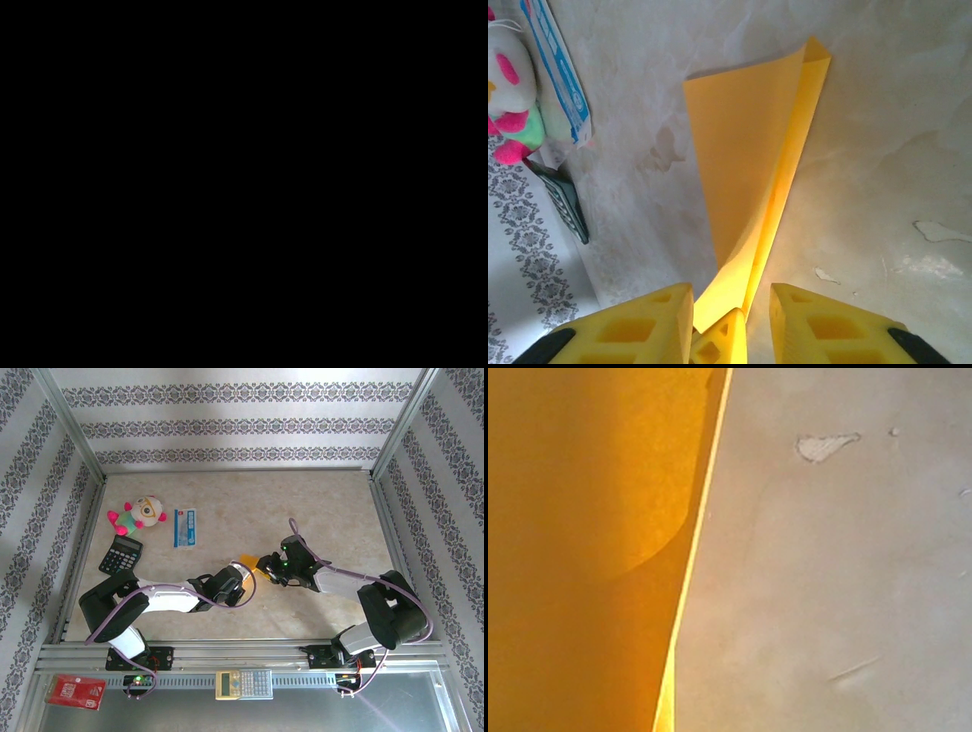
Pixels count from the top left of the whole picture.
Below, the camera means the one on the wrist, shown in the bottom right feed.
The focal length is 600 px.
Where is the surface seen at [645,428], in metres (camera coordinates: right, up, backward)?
(-0.016, 0.023, -0.113)

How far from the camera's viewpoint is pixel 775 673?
0.356 ft

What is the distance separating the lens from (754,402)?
4.69 inches

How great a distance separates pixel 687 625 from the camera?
0.108 metres

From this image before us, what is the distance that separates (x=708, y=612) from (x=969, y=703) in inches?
1.92

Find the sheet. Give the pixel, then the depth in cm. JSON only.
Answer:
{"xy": [548, 440], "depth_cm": 11.0}

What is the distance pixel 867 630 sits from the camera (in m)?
0.112

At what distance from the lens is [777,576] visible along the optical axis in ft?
0.368

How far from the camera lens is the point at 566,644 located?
0.337ft

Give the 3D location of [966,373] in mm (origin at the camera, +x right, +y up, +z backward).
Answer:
(47, 35, -127)

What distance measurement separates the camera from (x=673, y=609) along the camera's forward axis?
4.24 inches

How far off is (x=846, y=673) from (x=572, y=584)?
0.051 metres

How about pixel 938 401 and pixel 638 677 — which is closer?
pixel 638 677

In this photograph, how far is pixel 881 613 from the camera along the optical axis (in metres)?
0.113

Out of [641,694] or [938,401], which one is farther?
[938,401]

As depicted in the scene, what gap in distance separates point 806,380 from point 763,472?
0.070 feet

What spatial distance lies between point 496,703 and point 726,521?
5.3 centimetres
